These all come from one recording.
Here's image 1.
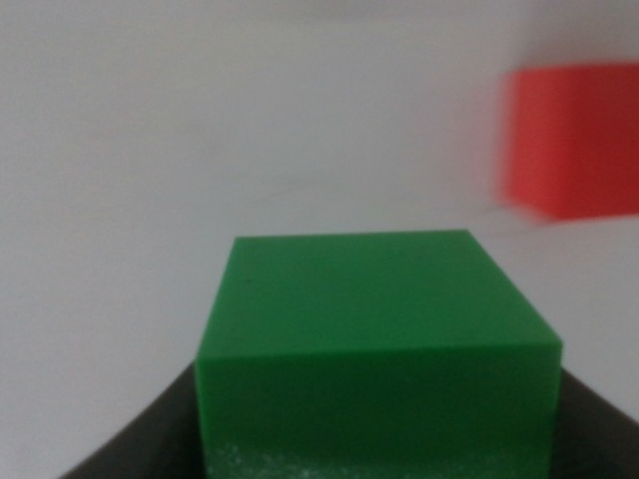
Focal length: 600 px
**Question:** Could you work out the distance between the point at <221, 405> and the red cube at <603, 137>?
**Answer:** approximately 15.4 centimetres

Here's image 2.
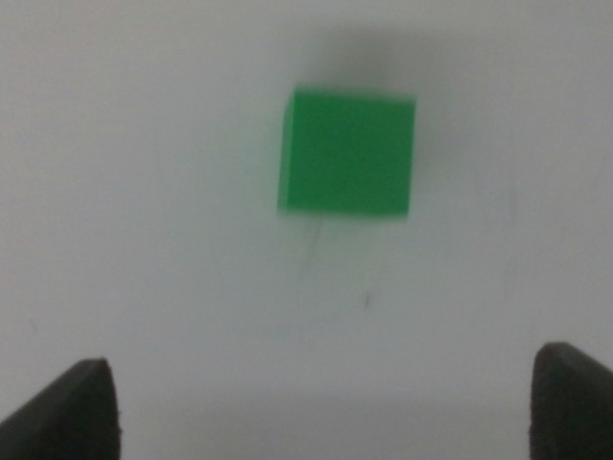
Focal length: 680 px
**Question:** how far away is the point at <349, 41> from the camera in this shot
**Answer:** approximately 32.2 centimetres

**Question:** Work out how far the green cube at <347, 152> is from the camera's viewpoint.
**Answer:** approximately 26.7 centimetres

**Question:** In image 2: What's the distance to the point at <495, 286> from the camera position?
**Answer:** approximately 32.6 centimetres

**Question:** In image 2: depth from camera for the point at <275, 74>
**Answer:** approximately 31.8 centimetres

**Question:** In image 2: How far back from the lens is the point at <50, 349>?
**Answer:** approximately 30.4 centimetres

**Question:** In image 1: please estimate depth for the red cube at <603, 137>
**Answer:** approximately 18.5 centimetres

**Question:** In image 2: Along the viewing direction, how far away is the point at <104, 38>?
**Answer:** approximately 31.0 centimetres

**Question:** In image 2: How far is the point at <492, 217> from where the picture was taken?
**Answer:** approximately 32.7 centimetres

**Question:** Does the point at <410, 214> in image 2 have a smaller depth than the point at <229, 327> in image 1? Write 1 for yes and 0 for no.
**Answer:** 0

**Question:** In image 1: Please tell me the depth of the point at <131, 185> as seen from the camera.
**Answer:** approximately 22.8 centimetres

